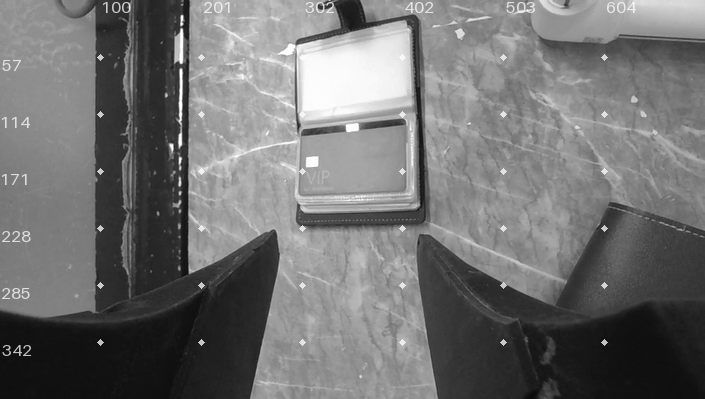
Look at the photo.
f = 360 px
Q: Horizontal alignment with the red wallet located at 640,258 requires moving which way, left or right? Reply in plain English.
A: I'm going with right.
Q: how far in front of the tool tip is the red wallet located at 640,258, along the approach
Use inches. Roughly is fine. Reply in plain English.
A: Roughly 1 inch.
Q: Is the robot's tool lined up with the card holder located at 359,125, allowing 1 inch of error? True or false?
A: false
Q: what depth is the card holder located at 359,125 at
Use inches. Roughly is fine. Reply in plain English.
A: 11 inches from the camera.
